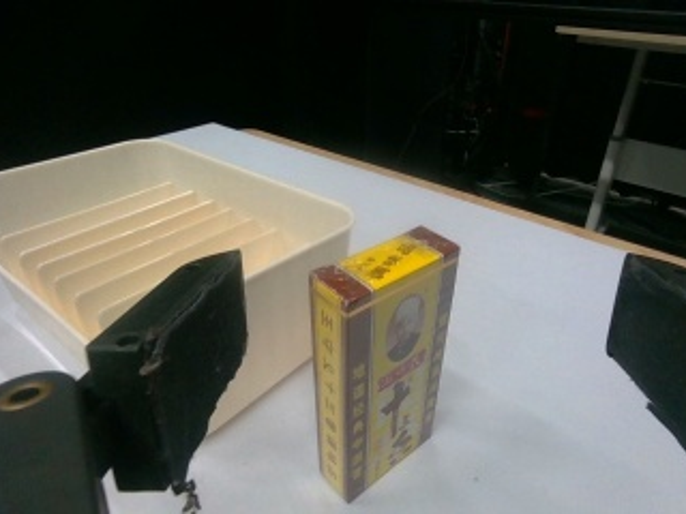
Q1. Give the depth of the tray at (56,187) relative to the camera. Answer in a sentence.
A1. Seen from the camera, the tray at (56,187) lies at a depth of 0.356 meters.

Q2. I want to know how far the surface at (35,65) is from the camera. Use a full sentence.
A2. The camera's distance to the surface at (35,65) comes out to 0.898 meters.

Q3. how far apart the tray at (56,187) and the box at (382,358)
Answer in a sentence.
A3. The direct distance between the tray at (56,187) and the box at (382,358) works out to 0.297 meters.

